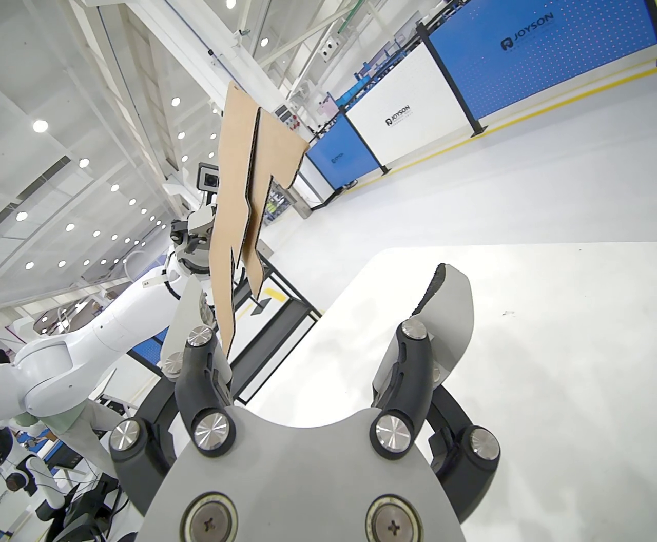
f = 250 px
1. Estimate how far from the lens the point at [401, 184] is.
Somewhere near 2.86 metres.
2. Estimate how far from the lens the point at [478, 77] is.
Somewhere near 2.00 metres.
3. Estimate how far from the lens the point at [283, 338] is.
Somewhere near 1.39 metres.
4. Estimate how far from the lens the point at [452, 305] is.
Somewhere near 0.09 metres.
5. Estimate how far from the lens the point at [131, 229] is.
Somewhere near 5.62 metres.
